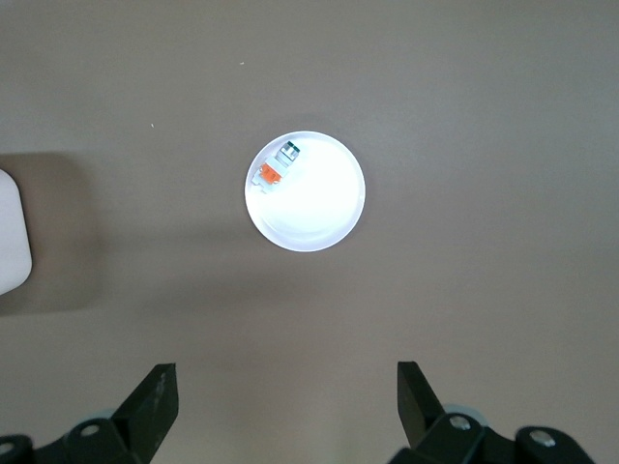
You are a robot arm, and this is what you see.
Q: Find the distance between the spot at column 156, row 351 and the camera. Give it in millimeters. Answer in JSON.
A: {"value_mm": 627}
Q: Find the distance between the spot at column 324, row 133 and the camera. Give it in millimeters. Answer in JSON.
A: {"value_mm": 581}
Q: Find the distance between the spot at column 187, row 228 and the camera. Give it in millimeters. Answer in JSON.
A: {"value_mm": 599}
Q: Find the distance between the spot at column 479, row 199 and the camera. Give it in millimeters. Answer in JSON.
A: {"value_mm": 597}
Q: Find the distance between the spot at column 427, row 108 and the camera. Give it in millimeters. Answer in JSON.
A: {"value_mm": 577}
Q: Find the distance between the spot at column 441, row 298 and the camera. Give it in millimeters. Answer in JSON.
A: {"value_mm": 620}
